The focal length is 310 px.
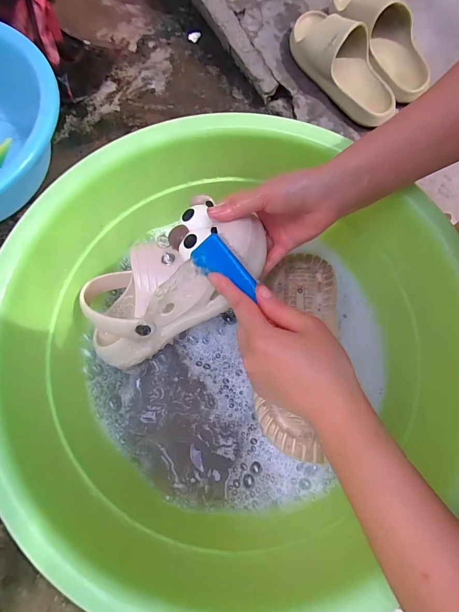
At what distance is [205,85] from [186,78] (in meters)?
0.04

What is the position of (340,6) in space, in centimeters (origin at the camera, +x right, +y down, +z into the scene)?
(21.2, -57.3, 60.0)

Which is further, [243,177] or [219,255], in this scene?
[243,177]

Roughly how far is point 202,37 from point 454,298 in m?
0.71

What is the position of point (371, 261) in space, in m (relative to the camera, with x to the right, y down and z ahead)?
(0.171, -0.053, 0.376)

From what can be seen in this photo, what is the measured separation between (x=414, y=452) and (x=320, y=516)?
11.0cm

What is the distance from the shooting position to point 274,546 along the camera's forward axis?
287 millimetres

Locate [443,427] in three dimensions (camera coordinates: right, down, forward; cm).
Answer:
(19.8, 11.3, 29.1)

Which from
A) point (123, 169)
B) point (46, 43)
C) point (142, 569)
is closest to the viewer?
point (142, 569)

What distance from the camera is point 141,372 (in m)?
0.38

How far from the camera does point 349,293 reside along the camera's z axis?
1.349 ft

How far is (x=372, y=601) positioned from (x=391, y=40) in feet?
2.65

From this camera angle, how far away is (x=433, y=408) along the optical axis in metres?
0.30

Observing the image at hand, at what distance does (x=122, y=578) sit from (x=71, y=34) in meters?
0.90

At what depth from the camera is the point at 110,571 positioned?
0.769ft

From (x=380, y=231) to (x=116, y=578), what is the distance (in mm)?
404

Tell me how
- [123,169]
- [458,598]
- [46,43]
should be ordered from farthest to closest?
[46,43] > [123,169] > [458,598]

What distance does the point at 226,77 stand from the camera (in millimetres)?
617

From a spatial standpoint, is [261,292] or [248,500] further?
[248,500]

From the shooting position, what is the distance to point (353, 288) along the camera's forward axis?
0.41 metres

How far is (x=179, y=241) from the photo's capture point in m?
0.33

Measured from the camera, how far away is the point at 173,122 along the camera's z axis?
0.33 metres

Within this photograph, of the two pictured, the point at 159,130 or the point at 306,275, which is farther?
the point at 306,275
